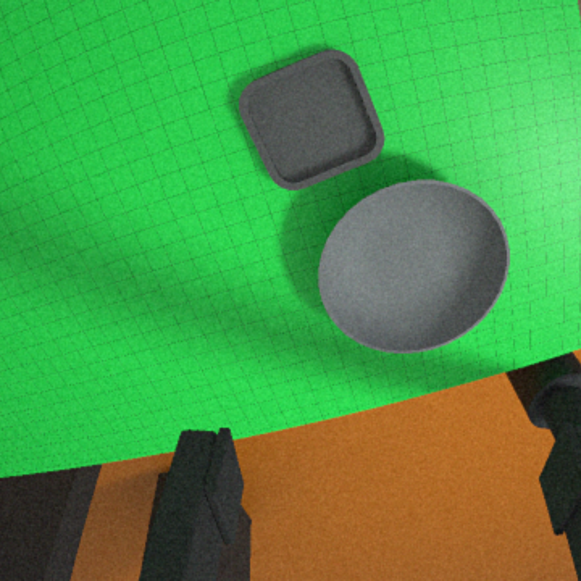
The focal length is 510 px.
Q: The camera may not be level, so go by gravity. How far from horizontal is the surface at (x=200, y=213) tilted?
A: 0°.
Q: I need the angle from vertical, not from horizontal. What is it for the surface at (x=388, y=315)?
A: 55°.
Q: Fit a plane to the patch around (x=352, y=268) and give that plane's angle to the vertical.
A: 62°.
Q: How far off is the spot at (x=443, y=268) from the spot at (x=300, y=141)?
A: 6.9 in.
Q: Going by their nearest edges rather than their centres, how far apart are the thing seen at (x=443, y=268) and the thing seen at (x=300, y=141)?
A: 1.0 in.
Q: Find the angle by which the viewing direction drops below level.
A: 59°.
